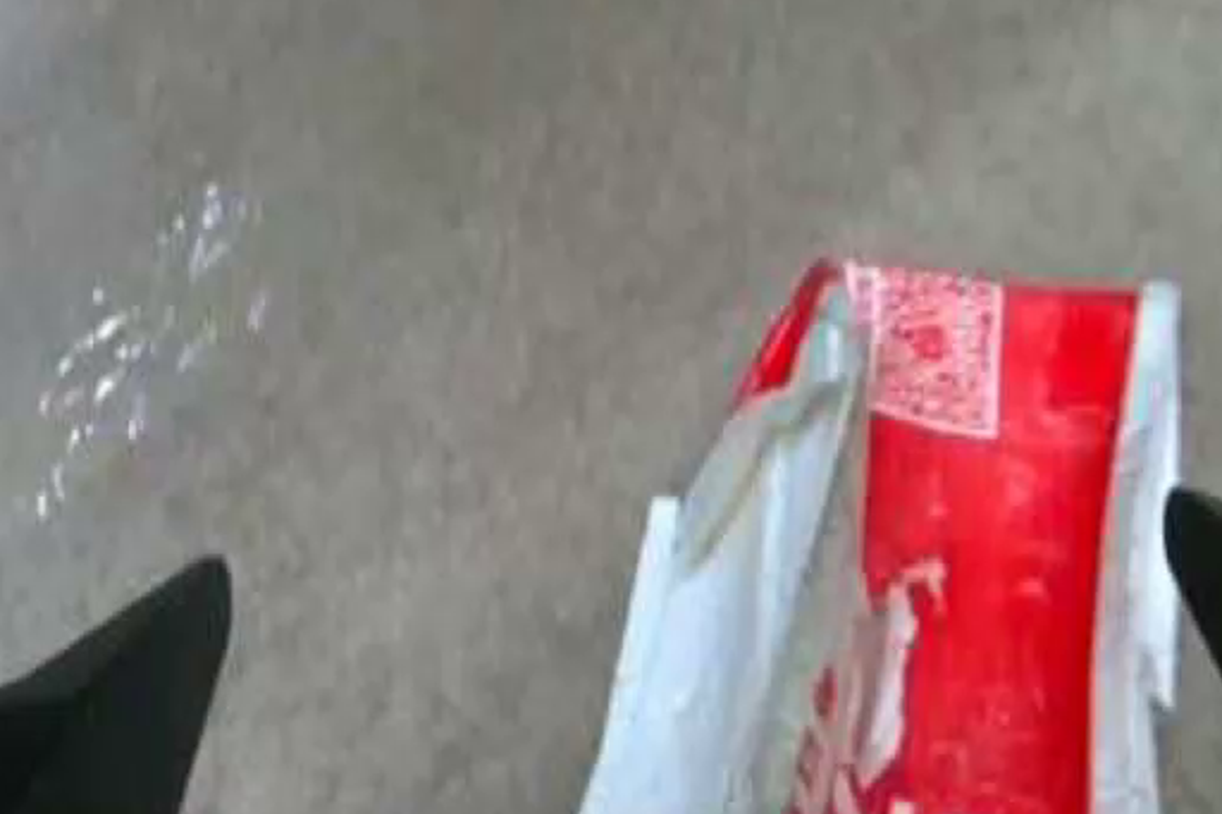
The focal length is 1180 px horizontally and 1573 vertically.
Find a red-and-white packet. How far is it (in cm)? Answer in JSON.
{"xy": [920, 796], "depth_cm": 19.0}
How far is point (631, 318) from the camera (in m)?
0.256
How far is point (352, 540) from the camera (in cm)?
25.4
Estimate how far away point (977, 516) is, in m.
0.204
